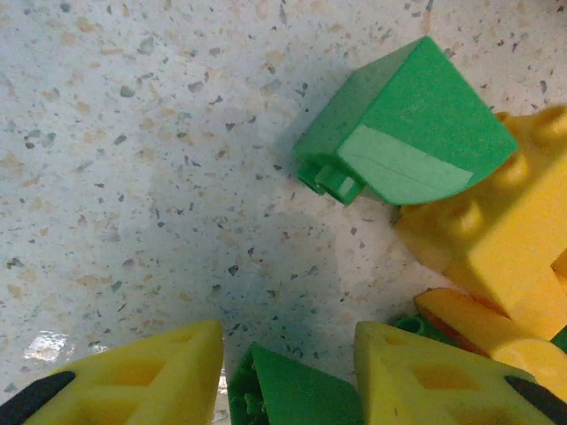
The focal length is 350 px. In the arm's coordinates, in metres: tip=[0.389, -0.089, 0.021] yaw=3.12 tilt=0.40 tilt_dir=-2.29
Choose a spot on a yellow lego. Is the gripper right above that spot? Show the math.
Yellow lego: pixel (505, 239)
Going straight down, the gripper lands at: (280, 323)
Error right in the picture ~ 0.043 m
Error up in the picture ~ 0.030 m
Picture right, in the arm's axes = (cos(yaw), sin(yaw)) = (cos(3.12), sin(3.12)) = (-1.000, 0.022)
Picture up, in the arm's axes = (-sin(yaw), cos(yaw)) = (-0.022, -1.000)
Move = error right * picture right + error up * picture up = 0.043 * (-1.000, 0.022) + 0.030 * (-0.022, -1.000) = (-0.044, -0.029) m
New position = tip + move = (0.389, -0.089) + (-0.044, -0.029) = (0.345, -0.118) m
Distance to move = sqrt((-0.044)**2 + (-0.029)**2) = 0.053 m
Lined up (within 0.02 m)? 0.053 >= 0.02, so no
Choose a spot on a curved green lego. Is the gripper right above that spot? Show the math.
Curved green lego: pixel (407, 124)
Going straight down, the gripper lands at: (280, 323)
Error right in the picture ~ 0.017 m
Error up in the picture ~ 0.054 m
Picture right, in the arm's axes = (cos(yaw), sin(yaw)) = (cos(3.12), sin(3.12)) = (-1.000, 0.022)
Picture up, in the arm's axes = (-sin(yaw), cos(yaw)) = (-0.022, -1.000)
Move = error right * picture right + error up * picture up = 0.017 * (-1.000, 0.022) + 0.054 * (-0.022, -1.000) = (-0.018, -0.054) m
New position = tip + move = (0.389, -0.089) + (-0.018, -0.054) = (0.371, -0.143) m
Distance to move = sqrt((-0.018)**2 + (-0.054)**2) = 0.057 m
Lined up (within 0.02 m)? 0.057 >= 0.02, so no
